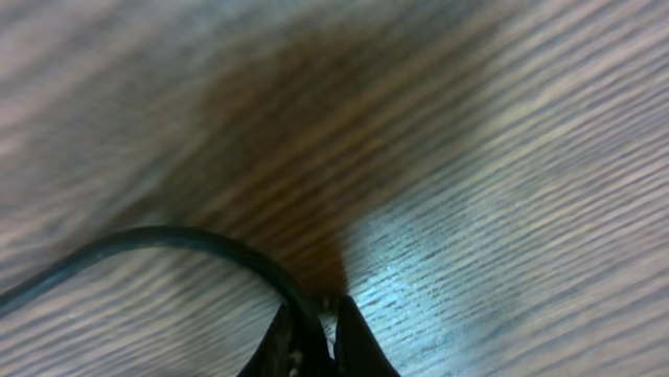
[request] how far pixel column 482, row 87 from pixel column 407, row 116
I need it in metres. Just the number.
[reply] 0.018
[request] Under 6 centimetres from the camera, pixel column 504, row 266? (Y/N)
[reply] N
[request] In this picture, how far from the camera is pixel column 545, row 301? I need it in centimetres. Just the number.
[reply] 10.1
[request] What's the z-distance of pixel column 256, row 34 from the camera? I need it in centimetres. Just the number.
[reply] 7.0
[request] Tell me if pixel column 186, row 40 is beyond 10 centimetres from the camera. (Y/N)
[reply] N
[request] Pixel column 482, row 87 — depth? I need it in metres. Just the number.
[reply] 0.076
